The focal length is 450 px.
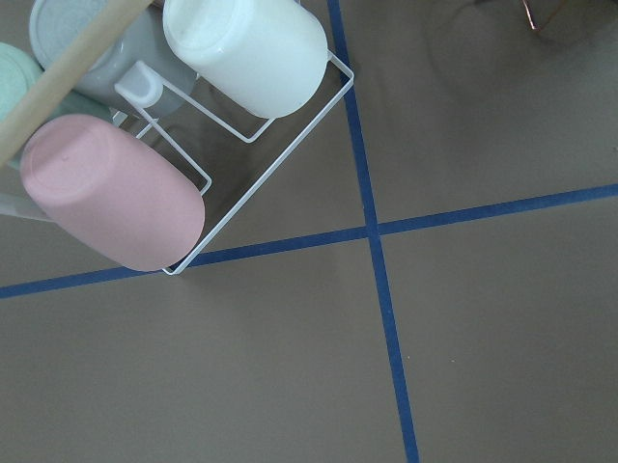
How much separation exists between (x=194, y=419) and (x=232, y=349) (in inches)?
2.58

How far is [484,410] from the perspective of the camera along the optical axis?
0.359m

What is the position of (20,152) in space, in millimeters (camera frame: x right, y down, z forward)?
(-159, -45, 246)

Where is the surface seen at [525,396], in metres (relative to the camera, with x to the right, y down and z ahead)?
(0.172, 0.130, 0.357)

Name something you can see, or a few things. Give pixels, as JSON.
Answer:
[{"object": "white mug rack", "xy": [183, 157]}]

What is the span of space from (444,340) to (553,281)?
0.327 feet

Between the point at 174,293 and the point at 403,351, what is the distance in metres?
0.197

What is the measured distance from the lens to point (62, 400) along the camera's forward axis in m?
0.382

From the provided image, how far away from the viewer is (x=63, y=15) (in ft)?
0.793

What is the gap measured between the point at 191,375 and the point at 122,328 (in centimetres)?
7.2

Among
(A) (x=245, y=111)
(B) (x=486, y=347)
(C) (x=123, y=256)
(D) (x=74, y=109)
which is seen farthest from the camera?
(A) (x=245, y=111)

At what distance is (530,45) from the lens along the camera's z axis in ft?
1.222

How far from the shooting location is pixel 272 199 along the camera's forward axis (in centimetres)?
38.0

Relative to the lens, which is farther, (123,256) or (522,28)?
(522,28)

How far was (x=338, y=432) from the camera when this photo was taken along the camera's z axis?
36.5 cm

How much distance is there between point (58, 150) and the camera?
0.233 m

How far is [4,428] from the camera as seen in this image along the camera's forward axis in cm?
38.5

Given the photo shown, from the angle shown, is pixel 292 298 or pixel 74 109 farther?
pixel 292 298
